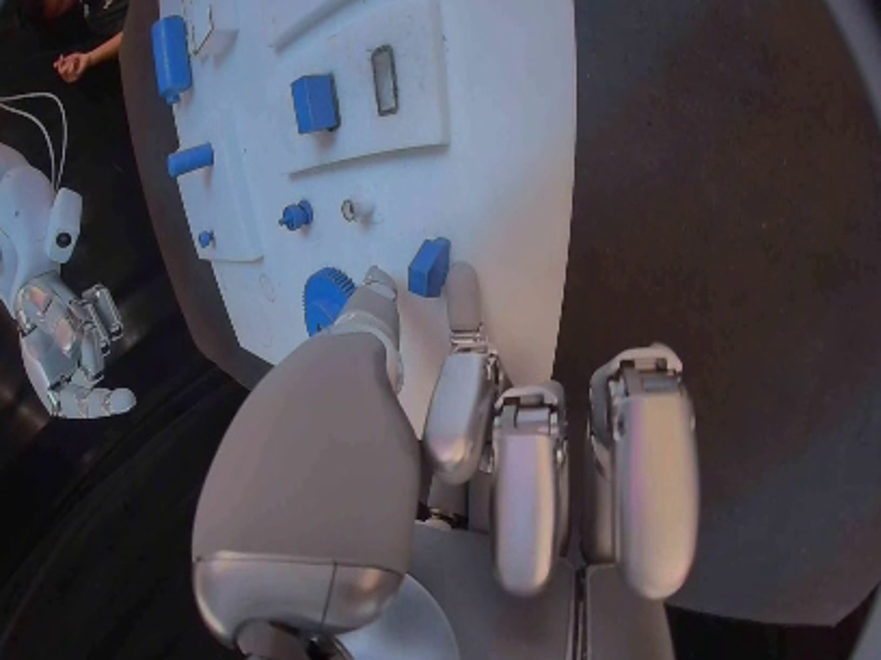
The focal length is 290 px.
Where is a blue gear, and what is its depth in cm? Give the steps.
Position in the image: (327, 292)
Endpoints: (306, 325), (340, 270)
Apparent size = √((340 - 306)² + (325 - 270)²) = 65 px
Real size ≈ 4.3 cm
Distance = focal length × real size / apparent size = 290 × 4.3 / 65 = 19.2 cm
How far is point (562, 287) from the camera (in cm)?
12.6
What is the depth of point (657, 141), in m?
0.08
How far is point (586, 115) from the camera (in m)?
0.09
